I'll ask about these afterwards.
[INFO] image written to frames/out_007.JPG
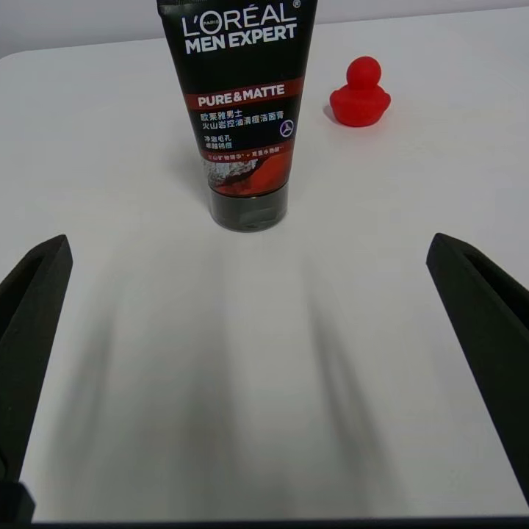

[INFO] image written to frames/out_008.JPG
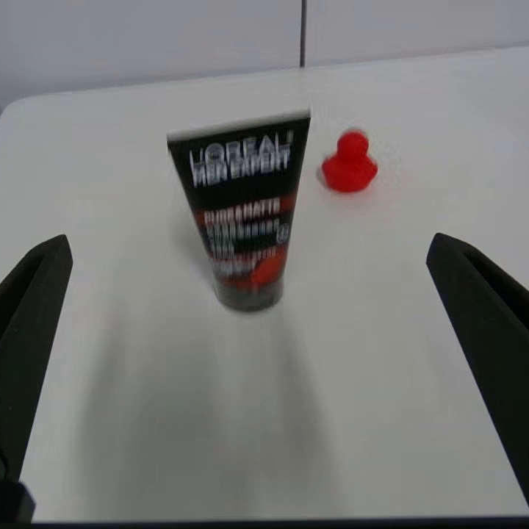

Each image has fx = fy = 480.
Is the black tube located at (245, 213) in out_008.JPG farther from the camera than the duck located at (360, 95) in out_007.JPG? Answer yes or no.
no

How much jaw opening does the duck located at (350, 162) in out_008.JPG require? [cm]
4.1 centimeters

